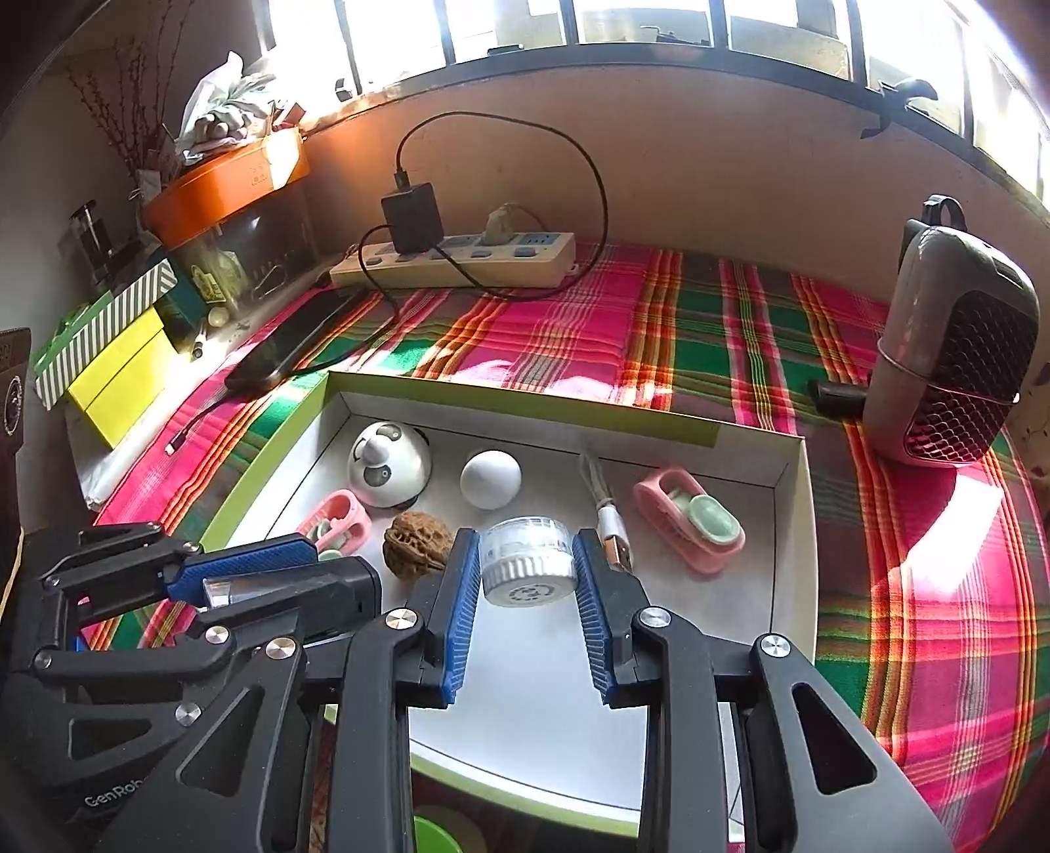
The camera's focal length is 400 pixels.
Operator: Identify the smaller object in real life: the white panda-face case at <388, 461> or the white egg at <491, 479>.
A: the white egg
B: the white panda-face case
Robot: A
Operator: Measured from the camera's view, what's the offset of the white panda-face case at <388, 461> from the orange tub at <222, 183> in left/right, up/down and forward/back?
A: 0.277 metres to the left; 0.299 metres up; 0.110 metres back
B: 0.277 metres to the right; 0.299 metres down; 0.110 metres back
C: 0.277 metres to the left; 0.299 metres down; 0.110 metres back
D: 0.277 metres to the right; 0.299 metres up; 0.110 metres back
Robot: B
Operator: Would a person carrying the orange tub at <222, 183> over to the walnut at <413, 546> have to move it toward the right or the left side of the photo?
A: right
B: left
Robot: A
Operator: Which is it in the photo: is the black charger at <413, 219> to the left or to the right of the orange tub at <222, 183>?
A: right
B: left
Robot: A
Operator: Left or right: which way does the white egg at <491, 479> travel to reach the orange tub at <222, 183> in this shot?
A: left
B: right
Robot: A
Operator: Toward the white panda-face case at <388, 461>: does the black charger at <413, 219> go closer to the camera or farther from the camera?
A: closer
B: farther
Robot: A
